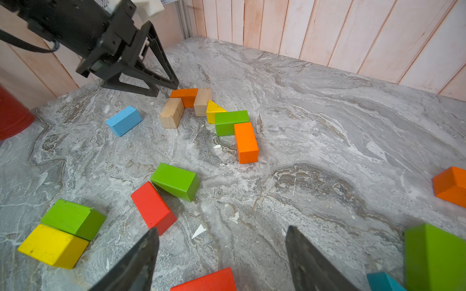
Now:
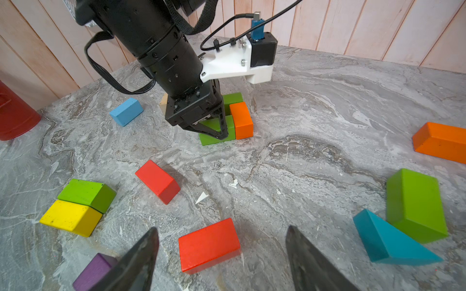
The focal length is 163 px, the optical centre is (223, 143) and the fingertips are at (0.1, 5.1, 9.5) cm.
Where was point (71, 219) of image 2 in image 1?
[52, 251]
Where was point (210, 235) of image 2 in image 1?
[206, 288]
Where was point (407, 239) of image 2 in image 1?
out of view
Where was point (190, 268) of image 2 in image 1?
out of view
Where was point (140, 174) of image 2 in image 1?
[135, 199]
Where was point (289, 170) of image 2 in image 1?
[296, 207]
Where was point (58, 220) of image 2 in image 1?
[38, 251]
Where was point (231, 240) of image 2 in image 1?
out of view
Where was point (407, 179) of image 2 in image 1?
[432, 237]
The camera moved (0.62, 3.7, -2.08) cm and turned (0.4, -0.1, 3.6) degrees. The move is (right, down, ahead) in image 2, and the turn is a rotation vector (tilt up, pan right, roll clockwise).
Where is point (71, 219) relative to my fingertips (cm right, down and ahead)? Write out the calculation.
Match in image 1: (52, 251)
Lens distortion: small
With the camera's turn undone = (52, 251) rotated by (-0.4, 0.1, -3.6) degrees = (59, 263)
Disparity in y = 263 - 219 = 44 px
Pixels from centre = 263 - 143 = 120 px
Depth = (focal length * move down - pixels from centre * move ahead) / disparity = (163 * 3.7 - 120 * (-2.08)) / 44 = (603.1 - (-249.6)) / 44 = 852.7 / 44 = 19.4 cm
Right of the camera ~ -18.2 cm
Down from the camera ~ 8.5 cm
Offset = (right, down, depth) - fingertips = (-18.2, 8.5, 19.4) - (0.1, 5.1, 9.5) = (-18.3, 3.4, 9.9) cm
Would the fingertips close on that exact spot? no
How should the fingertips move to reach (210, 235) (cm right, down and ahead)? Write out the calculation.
Match in image 1: (206, 288)
Lens distortion: small
With the camera's turn undone = (206, 288) rotated by (-0.4, 0.1, -3.6) degrees = (215, 291)
Disparity in y = 291 - 235 = 56 px
Pixels from centre = 291 - 143 = 148 px
Depth = (focal length * move down - pixels from centre * move ahead) / disparity = (163 * 3.7 - 148 * (-2.08)) / 56 = (603.1 - (-307.84)) / 56 = 910.94 / 56 = 16.3 cm
Right of the camera ~ -1.3 cm
Down from the camera ~ 8.6 cm
Offset = (right, down, depth) - fingertips = (-1.3, 8.6, 16.3) - (0.1, 5.1, 9.5) = (-1.4, 3.5, 6.8) cm
Would the fingertips close on that exact spot? no
